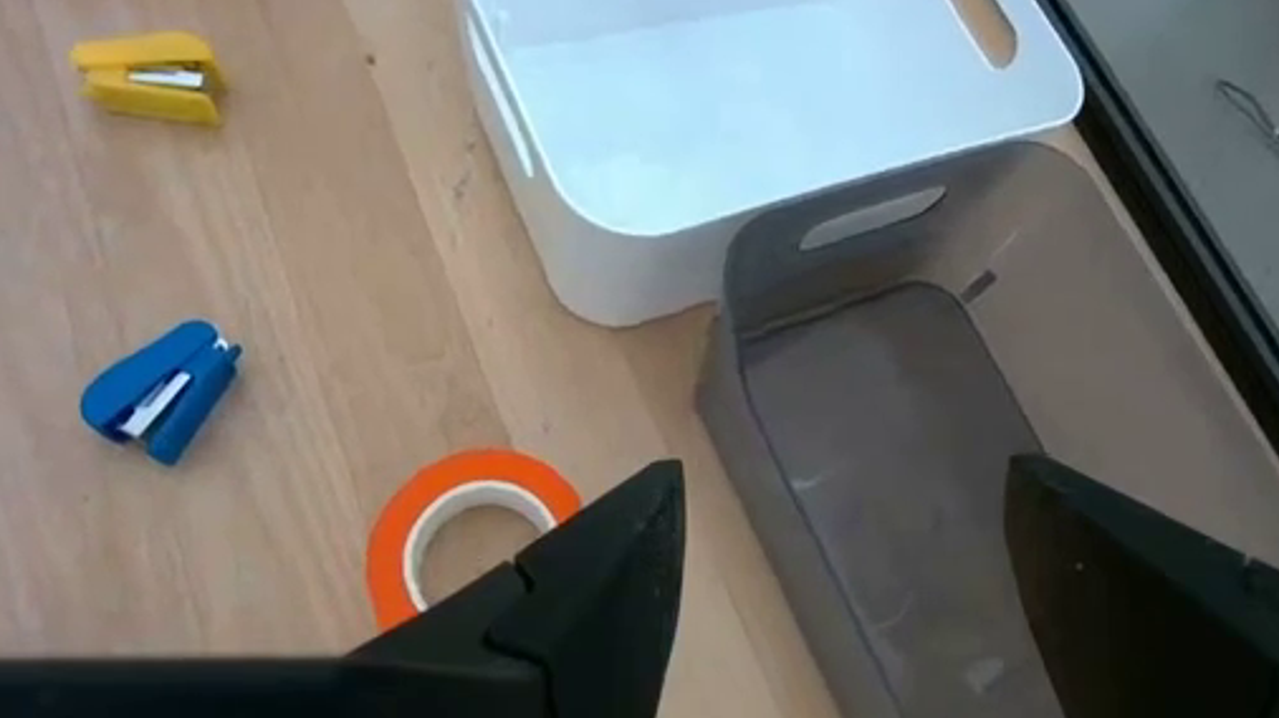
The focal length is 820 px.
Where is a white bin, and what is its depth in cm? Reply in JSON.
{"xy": [724, 54], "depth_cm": 35.0}
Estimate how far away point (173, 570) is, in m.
0.226
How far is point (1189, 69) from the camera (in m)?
1.879
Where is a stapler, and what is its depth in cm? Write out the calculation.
Position in the image: (150, 398)
Edge pixels: (120, 441), (204, 321)
Span in pixels = sqrt((204 - 120)^2 + (441 - 321)^2) = 146 px
Real span: about 4.0 cm
Depth = focal length * real span / span in pixels = 820 * 4.0 / 146 = 22.5 cm
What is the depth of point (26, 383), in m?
0.233
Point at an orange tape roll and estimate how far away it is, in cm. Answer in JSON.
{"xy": [484, 479], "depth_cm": 23.6}
